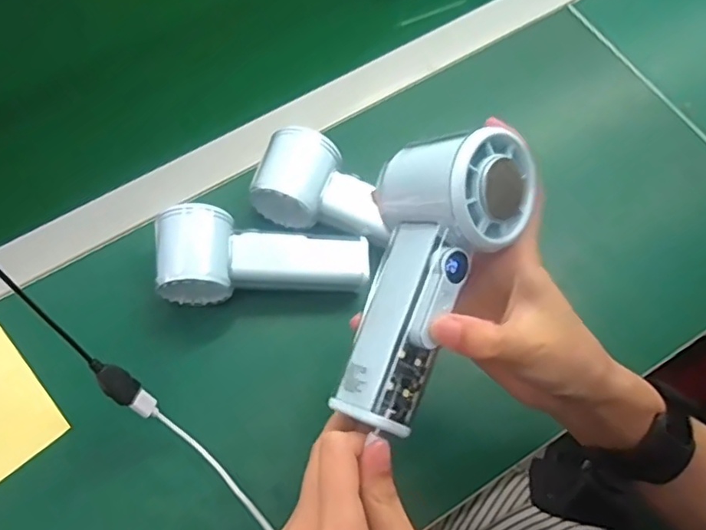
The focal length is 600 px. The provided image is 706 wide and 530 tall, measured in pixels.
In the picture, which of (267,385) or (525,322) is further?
(267,385)

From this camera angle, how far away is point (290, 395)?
0.414 meters

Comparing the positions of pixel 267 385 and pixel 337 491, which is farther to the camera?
pixel 267 385

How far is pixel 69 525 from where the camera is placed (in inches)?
14.06

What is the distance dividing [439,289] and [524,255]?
54 mm

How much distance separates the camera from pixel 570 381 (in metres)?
0.312

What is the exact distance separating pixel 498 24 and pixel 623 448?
0.433 m

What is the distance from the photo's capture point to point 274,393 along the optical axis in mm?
413

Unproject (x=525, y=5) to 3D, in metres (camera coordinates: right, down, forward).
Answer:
(0.163, -0.252, 0.633)

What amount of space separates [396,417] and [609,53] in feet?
1.493

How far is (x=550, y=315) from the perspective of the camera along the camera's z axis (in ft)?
1.021

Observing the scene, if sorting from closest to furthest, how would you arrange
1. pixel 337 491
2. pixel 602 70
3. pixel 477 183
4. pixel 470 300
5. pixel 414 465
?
pixel 337 491, pixel 477 183, pixel 470 300, pixel 414 465, pixel 602 70

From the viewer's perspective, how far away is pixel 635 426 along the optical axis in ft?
1.125

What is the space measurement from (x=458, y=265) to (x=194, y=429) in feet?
0.701

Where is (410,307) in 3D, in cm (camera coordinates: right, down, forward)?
(2.5, 2.1, 28.8)

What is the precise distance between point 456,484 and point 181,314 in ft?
0.769

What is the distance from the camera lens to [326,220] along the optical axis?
0.454 m

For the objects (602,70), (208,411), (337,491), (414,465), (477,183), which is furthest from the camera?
(602,70)

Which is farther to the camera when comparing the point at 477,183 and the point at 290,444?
the point at 290,444

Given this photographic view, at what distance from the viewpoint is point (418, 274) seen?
0.958 ft

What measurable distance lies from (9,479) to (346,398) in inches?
9.96

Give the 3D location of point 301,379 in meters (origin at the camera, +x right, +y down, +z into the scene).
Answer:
(-0.038, 0.082, 0.418)

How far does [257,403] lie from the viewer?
1.340 feet
